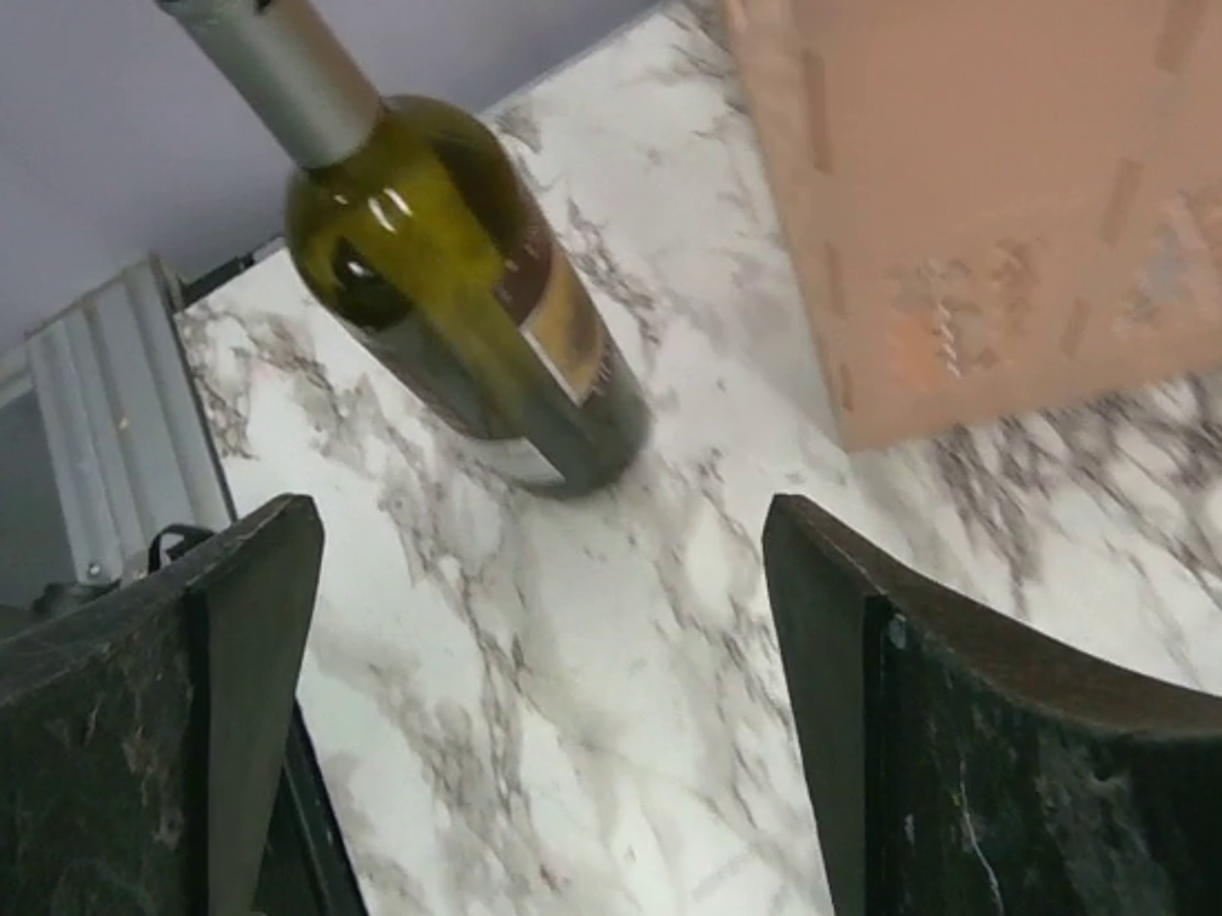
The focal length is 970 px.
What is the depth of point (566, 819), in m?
0.381
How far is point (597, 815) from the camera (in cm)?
37.8
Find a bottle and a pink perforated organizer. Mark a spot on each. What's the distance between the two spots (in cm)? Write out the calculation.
Bottle: at (433, 265), depth ≈ 27.4 cm
Pink perforated organizer: at (1132, 76), depth ≈ 22.1 cm
Difference across the image ≈ 17.3 cm
Depth difference = 27.4 - 22.1 = 5.3 cm
Total distance = √(difference across the image² + depth difference²) = √(17.3² + 5.3²) = 18.1 cm
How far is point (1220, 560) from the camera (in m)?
0.352
